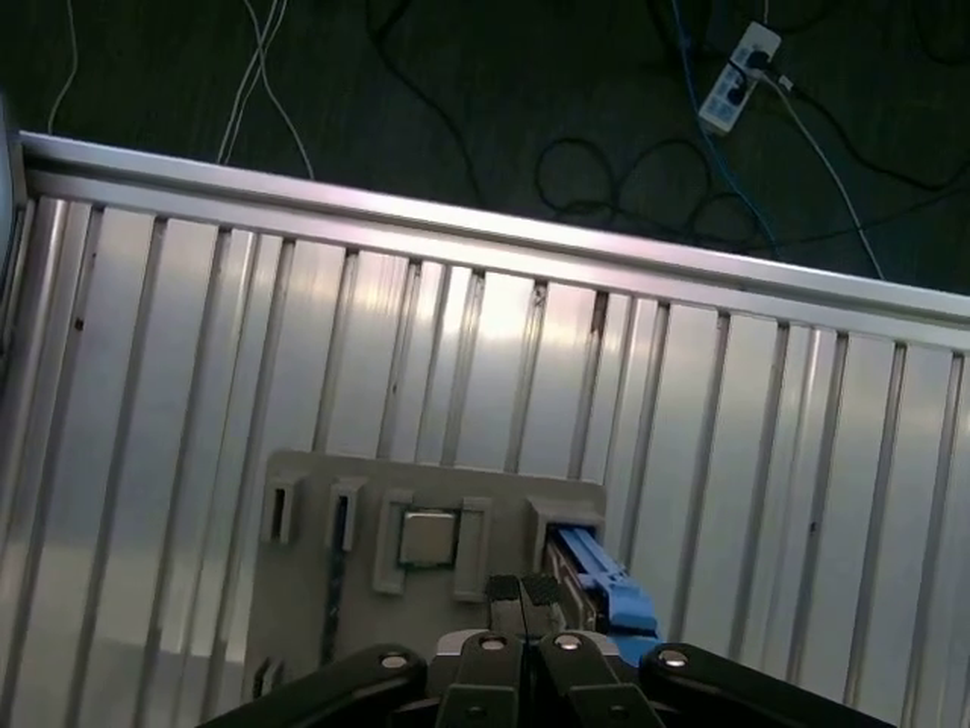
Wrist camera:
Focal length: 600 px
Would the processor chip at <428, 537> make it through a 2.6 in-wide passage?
yes

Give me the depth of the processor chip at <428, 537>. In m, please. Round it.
0.36 m

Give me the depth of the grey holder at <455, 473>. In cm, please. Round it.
37 cm

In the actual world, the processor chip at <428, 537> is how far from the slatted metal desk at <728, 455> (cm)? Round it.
20 cm

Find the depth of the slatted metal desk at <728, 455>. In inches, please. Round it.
15 in

